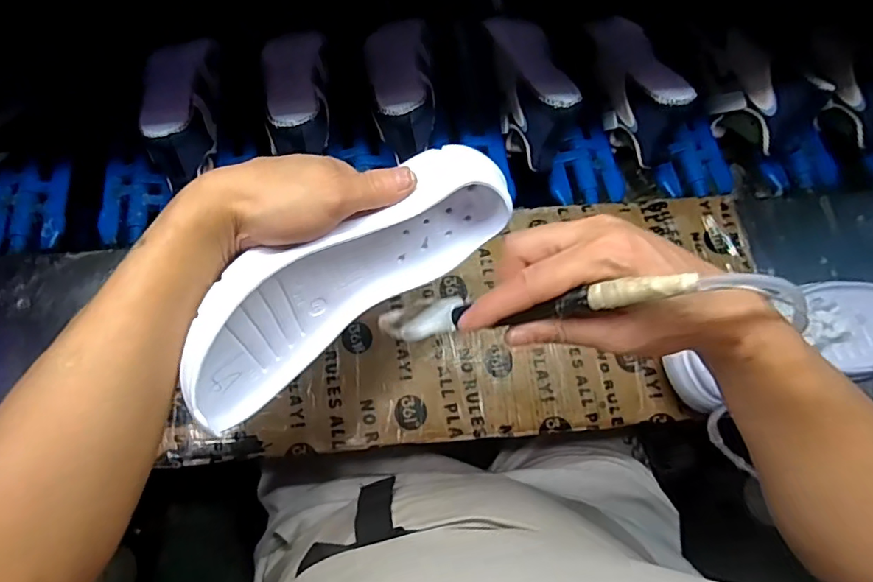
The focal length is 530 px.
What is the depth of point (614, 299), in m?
0.292
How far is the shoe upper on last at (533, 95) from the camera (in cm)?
67.9
